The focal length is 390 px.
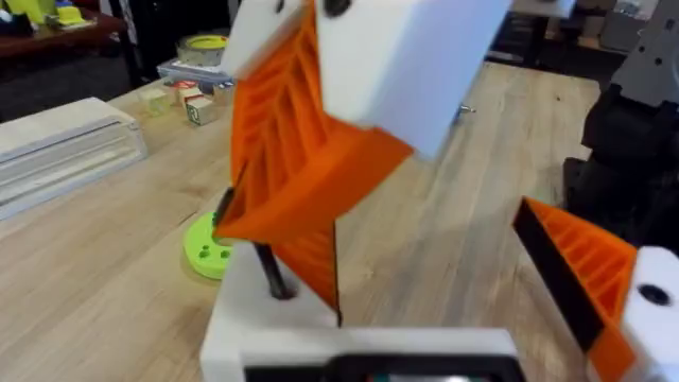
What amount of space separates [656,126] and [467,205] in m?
0.189

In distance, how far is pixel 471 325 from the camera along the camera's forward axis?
0.329 metres

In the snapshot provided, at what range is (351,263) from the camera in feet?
1.240

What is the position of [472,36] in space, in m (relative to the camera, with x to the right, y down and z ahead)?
(0.035, -0.041, 0.100)

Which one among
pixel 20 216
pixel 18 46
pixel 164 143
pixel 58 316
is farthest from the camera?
pixel 18 46

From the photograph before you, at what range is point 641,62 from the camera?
34.1cm

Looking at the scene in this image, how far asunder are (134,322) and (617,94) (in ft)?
1.579

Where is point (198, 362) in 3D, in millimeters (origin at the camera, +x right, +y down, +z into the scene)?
(-104, 127, 293)

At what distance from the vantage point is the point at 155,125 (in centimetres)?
58.1

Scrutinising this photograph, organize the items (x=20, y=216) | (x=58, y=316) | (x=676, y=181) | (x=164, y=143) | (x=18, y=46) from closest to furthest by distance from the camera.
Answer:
(x=58, y=316) < (x=676, y=181) < (x=20, y=216) < (x=164, y=143) < (x=18, y=46)

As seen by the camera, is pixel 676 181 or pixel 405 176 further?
pixel 405 176

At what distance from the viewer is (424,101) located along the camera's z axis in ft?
0.327

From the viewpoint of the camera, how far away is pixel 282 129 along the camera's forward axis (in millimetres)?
122

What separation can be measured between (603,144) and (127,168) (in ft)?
1.772

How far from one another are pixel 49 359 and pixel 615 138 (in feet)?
1.714

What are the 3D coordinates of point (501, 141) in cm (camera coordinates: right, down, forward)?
(25.1, -8.1, 58.8)

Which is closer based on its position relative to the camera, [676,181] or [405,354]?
[405,354]

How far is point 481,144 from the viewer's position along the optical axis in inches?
22.70

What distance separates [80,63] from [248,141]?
3.557m

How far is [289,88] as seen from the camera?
0.414 feet

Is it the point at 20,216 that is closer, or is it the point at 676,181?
the point at 676,181

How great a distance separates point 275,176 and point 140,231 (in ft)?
1.116

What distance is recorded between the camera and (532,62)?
159.9 centimetres
